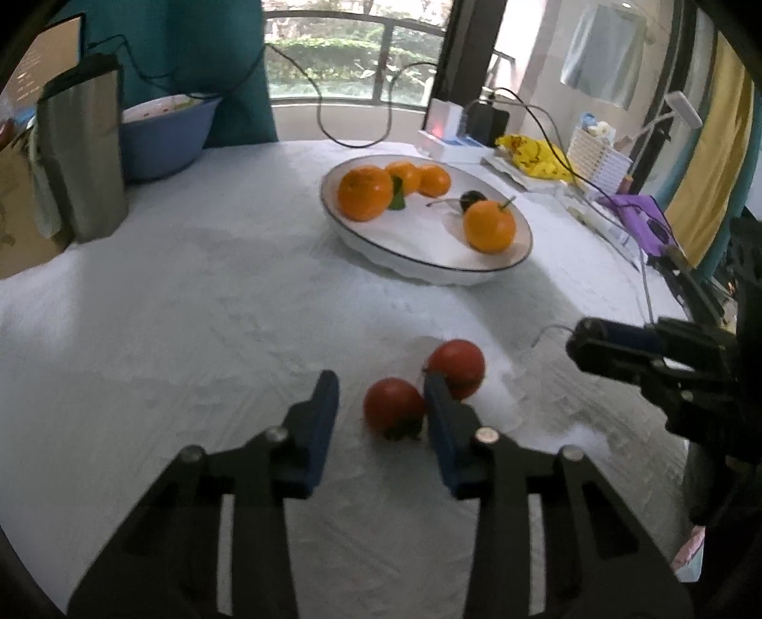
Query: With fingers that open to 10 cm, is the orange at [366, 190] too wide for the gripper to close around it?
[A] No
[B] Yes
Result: A
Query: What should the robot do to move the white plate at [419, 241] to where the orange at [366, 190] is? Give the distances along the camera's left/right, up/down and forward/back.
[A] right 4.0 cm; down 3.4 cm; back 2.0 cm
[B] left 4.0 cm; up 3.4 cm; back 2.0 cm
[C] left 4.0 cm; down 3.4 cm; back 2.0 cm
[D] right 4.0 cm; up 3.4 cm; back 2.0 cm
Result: B
